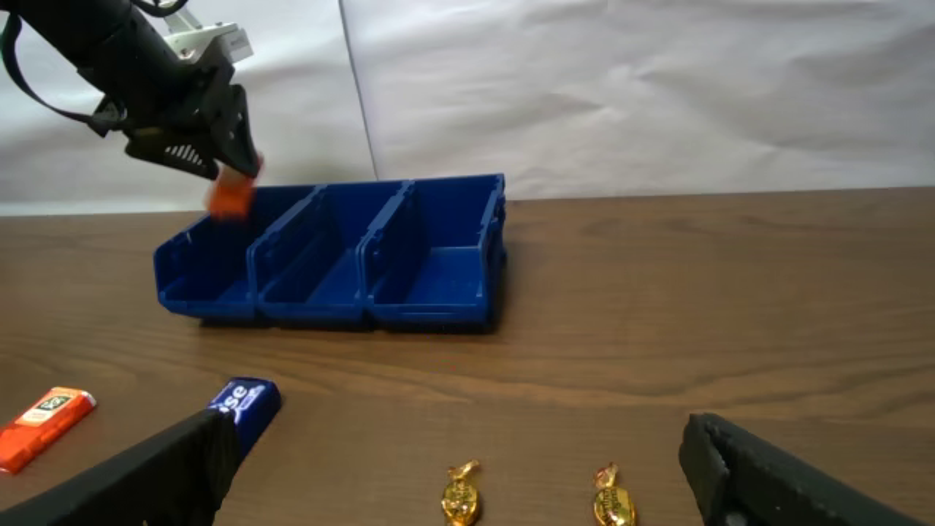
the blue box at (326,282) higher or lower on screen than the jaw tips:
higher
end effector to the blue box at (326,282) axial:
34.4cm
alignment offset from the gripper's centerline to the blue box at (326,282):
left 14.7cm, down 17.0cm
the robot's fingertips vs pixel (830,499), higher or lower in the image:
higher
